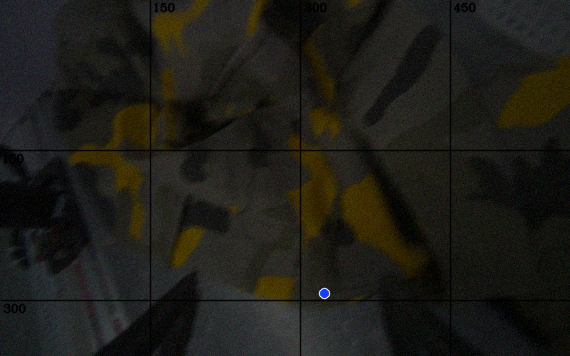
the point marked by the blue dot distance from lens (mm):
168
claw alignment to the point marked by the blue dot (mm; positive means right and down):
(32, 74)
